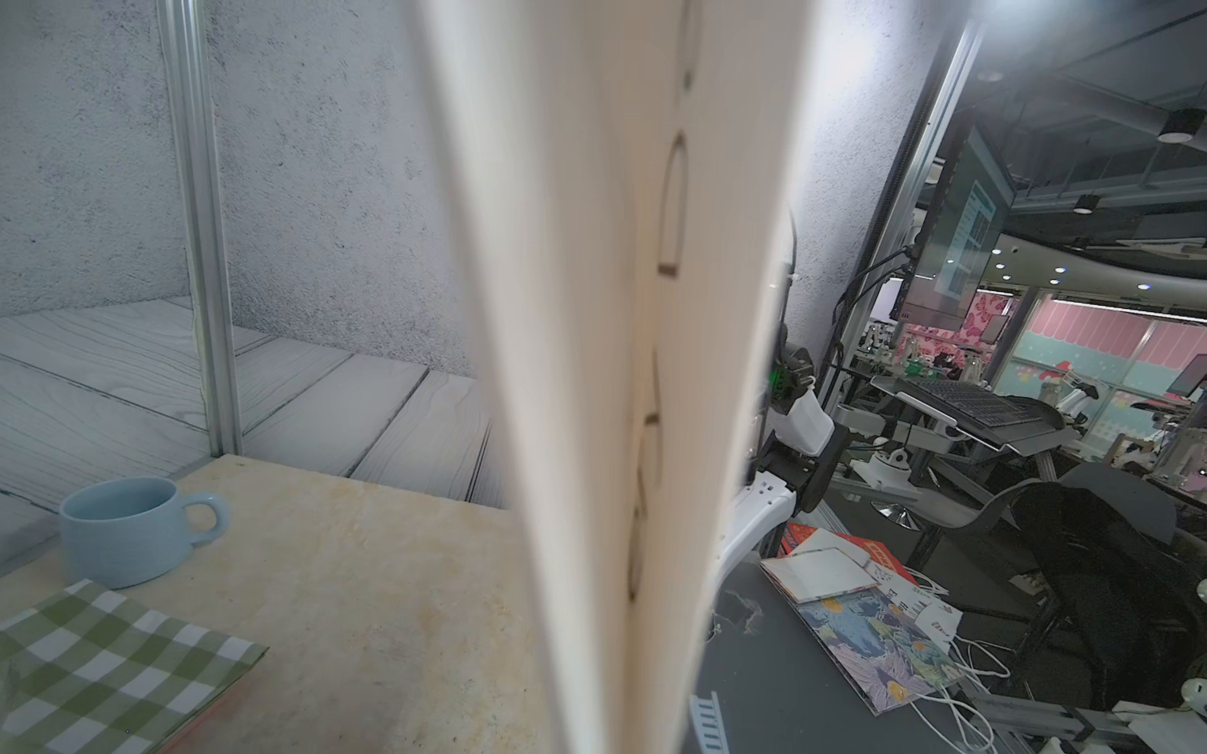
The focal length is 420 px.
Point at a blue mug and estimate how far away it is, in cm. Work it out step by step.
Pixel: (131, 528)
Opposite edges: (137, 477), (154, 578)
Apparent size = sqrt((154 - 137)**2 + (578 - 477)**2) = 102 px
Actual size ~ 11.4 cm
Depth = focal length * actual size / apparent size = 420 * 11.4 / 102 = 46.9 cm
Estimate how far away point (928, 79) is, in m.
0.583
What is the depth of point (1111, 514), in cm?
113.8
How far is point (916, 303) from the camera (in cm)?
54.3
